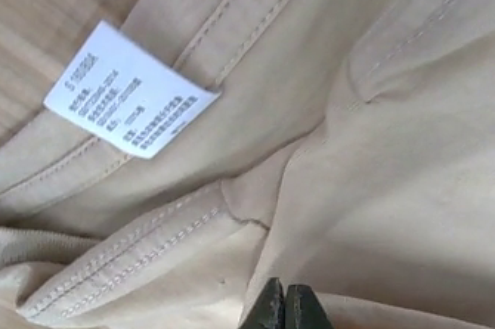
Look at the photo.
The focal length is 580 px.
The camera sees the white tag at a depth of 5.3 inches.
The white tag has a width of 1.2 inches.
